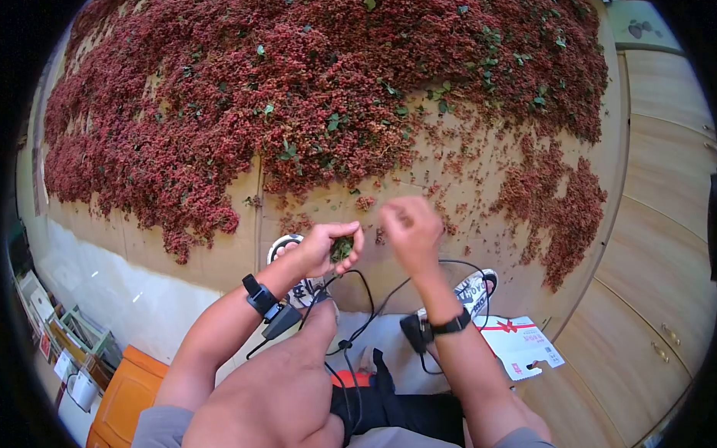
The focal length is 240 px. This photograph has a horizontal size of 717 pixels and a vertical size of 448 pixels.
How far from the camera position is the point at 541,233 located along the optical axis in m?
0.55

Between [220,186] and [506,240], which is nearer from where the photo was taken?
[220,186]

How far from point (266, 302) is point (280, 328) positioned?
4.6cm

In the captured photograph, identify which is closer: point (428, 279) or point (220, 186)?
point (428, 279)

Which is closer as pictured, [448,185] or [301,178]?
[301,178]

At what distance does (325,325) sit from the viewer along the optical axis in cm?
44.1

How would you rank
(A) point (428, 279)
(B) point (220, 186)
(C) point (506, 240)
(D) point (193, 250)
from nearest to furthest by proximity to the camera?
(A) point (428, 279) < (B) point (220, 186) < (D) point (193, 250) < (C) point (506, 240)

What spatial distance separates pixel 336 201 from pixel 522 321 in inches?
31.48

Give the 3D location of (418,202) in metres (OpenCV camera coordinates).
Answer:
(0.093, -0.034, 0.362)

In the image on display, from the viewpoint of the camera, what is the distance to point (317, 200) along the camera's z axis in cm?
48.3

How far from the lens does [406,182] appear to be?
47.7 cm

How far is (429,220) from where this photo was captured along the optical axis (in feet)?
1.09

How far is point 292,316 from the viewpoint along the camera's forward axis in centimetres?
33.3

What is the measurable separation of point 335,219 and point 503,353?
57.9 centimetres

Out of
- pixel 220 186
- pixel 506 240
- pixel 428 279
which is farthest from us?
pixel 506 240

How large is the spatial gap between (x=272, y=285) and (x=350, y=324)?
1.088 feet

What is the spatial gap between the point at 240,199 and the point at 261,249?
11.9 cm

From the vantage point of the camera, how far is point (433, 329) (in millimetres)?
325

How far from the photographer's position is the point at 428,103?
42.4cm

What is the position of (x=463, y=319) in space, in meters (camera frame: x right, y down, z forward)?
(0.158, 0.144, 0.311)

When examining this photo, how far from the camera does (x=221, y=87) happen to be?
0.36 metres

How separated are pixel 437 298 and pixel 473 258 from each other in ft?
1.00

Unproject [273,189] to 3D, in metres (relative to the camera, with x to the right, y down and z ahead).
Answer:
(-0.165, -0.068, 0.437)
